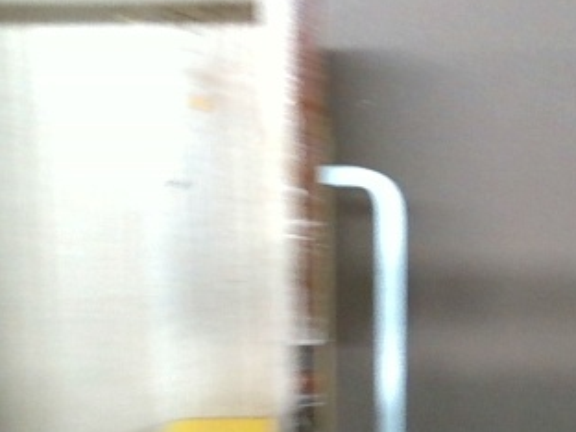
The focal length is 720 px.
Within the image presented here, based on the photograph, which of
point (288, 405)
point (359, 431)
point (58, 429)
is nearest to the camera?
point (288, 405)

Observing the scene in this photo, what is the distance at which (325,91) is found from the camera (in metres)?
0.417

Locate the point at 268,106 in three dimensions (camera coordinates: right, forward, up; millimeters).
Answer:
(-8, 310, 48)

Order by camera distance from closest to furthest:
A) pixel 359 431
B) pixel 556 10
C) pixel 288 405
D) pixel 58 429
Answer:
pixel 288 405 → pixel 58 429 → pixel 556 10 → pixel 359 431

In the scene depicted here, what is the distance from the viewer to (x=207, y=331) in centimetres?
32.7

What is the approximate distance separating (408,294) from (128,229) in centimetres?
18.4

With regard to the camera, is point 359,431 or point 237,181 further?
point 359,431

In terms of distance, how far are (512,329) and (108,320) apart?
0.785ft

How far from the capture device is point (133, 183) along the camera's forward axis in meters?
0.319

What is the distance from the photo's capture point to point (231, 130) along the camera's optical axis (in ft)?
1.027

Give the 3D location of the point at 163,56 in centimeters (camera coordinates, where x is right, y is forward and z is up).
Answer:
(-5.3, 30.9, 6.8)

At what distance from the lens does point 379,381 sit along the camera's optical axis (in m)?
0.440

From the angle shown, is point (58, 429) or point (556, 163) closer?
point (58, 429)

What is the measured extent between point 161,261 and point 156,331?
3.3 cm

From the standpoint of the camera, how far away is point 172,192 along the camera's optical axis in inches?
12.54

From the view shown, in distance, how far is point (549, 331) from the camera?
426 millimetres

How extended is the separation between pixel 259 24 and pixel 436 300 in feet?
0.685

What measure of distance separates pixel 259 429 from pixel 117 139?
0.142 m

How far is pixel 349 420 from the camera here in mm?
445

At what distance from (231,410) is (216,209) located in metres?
0.093

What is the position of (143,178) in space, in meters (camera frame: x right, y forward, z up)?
(-0.063, 0.318, 0.017)

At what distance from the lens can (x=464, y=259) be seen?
1.391ft

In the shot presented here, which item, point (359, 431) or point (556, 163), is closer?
point (556, 163)
